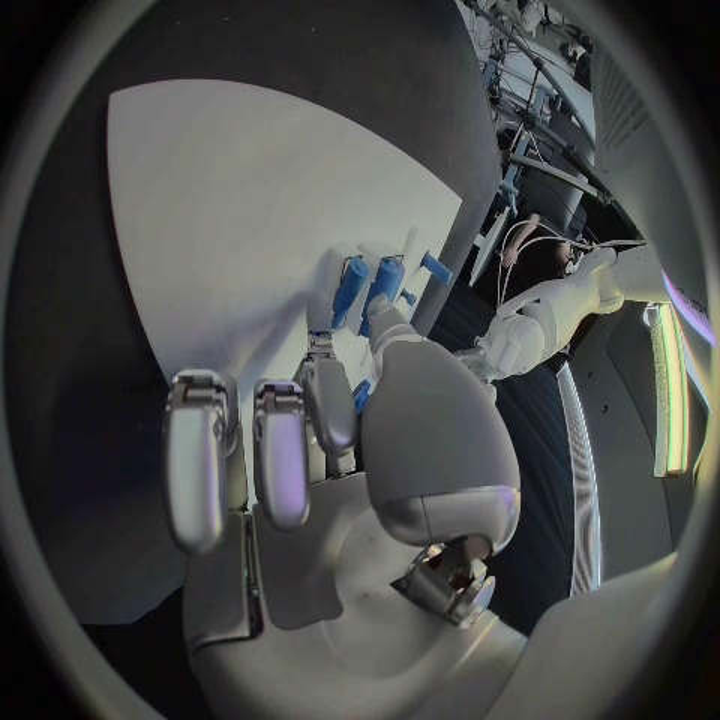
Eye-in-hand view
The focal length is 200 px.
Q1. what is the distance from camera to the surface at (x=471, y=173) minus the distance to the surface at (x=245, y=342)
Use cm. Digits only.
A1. 13.8

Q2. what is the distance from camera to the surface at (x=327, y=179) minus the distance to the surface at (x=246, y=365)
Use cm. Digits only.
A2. -2.7

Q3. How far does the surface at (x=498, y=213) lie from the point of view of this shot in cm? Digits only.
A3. 118.6

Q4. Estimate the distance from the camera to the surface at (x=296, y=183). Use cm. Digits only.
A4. 8.5

